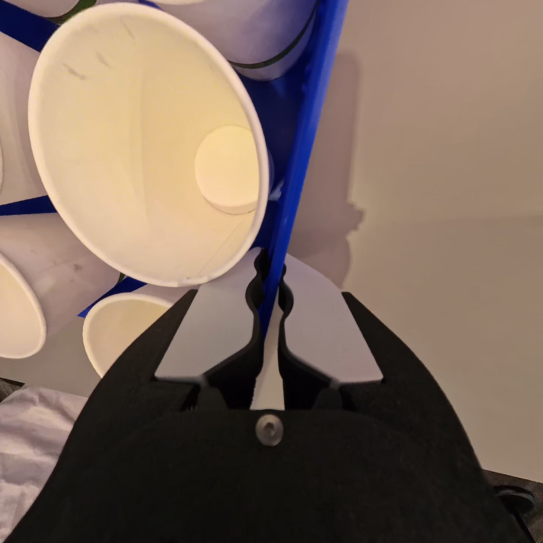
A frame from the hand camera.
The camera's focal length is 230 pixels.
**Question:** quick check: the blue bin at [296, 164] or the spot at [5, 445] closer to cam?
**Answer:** The blue bin at [296, 164]

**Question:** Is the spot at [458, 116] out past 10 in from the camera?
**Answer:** No

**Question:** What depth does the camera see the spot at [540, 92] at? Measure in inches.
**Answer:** 5.4 in

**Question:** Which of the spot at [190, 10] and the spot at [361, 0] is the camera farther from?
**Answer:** The spot at [361, 0]

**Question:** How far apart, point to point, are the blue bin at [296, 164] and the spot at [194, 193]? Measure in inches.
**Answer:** 3.7 in

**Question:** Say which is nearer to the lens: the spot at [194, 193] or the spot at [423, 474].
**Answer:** The spot at [423, 474]

